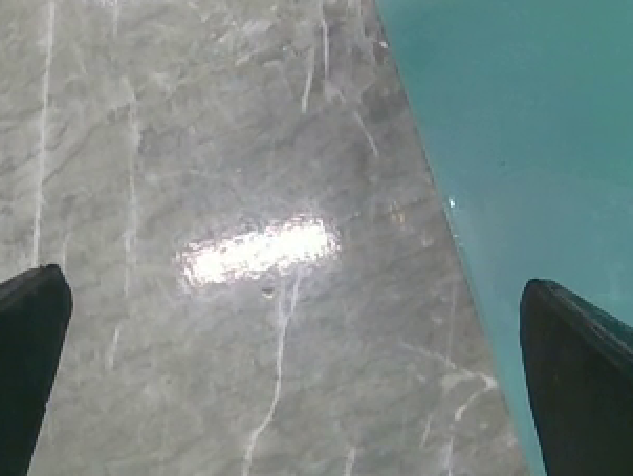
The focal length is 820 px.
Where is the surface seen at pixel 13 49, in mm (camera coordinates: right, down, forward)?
(-115, -72, 309)

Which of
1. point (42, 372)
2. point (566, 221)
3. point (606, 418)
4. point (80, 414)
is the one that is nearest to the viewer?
point (606, 418)

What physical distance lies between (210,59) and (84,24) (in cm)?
4.9

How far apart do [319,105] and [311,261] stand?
0.207ft

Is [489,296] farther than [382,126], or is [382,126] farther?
[489,296]

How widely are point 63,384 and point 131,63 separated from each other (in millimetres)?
139

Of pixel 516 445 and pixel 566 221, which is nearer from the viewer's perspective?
pixel 566 221

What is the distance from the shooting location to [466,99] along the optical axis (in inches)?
12.39

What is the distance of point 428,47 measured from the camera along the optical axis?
30.9 centimetres

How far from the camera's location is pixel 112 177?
12.73 inches

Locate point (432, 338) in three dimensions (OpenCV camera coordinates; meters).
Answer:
(0.048, 0.042, 0.344)

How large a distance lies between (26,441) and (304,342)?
21.5cm

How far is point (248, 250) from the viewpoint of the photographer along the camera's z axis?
333 mm

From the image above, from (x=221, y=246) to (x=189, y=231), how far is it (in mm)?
14

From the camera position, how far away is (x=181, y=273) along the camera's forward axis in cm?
33.5

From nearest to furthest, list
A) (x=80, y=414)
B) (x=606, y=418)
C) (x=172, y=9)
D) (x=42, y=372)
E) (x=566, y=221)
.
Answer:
(x=606, y=418)
(x=42, y=372)
(x=172, y=9)
(x=566, y=221)
(x=80, y=414)

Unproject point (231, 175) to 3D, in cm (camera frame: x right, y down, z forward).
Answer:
(-3.3, -2.5, 32.3)

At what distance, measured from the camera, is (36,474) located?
362 mm

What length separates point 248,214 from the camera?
328mm

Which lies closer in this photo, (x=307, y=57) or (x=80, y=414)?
(x=307, y=57)

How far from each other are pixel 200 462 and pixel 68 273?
10.0cm

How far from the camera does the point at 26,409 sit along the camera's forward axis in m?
0.134

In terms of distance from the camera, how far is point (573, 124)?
0.318 meters
